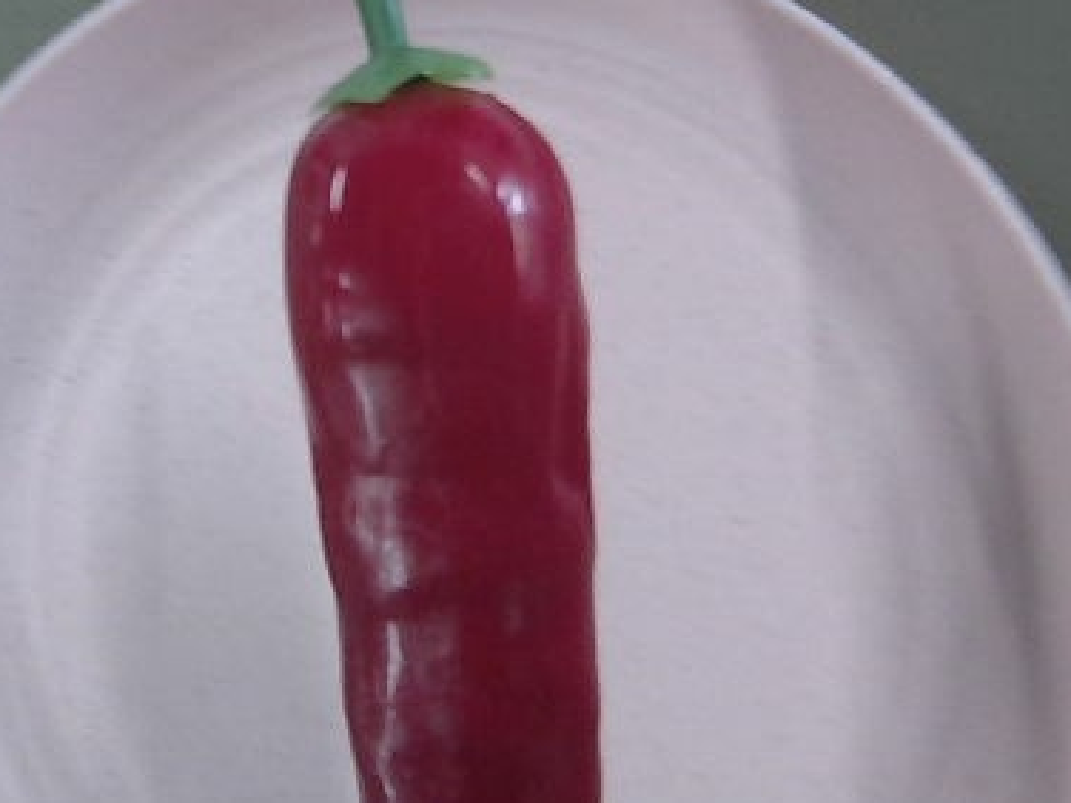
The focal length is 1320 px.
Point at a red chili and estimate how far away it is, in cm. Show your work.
Position in the image: (437, 308)
Edges: (311, 443), (585, 410)
Apparent size = sqrt((585 - 311)**2 + (443 - 410)**2) = 276 px
Real size ~ 2.6 cm
Distance from the camera = focal length * real size / apparent size = 1320 * 2.6 / 276 = 12.4 cm
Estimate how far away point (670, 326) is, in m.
0.234
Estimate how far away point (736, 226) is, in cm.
23.2
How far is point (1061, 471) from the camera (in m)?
0.202
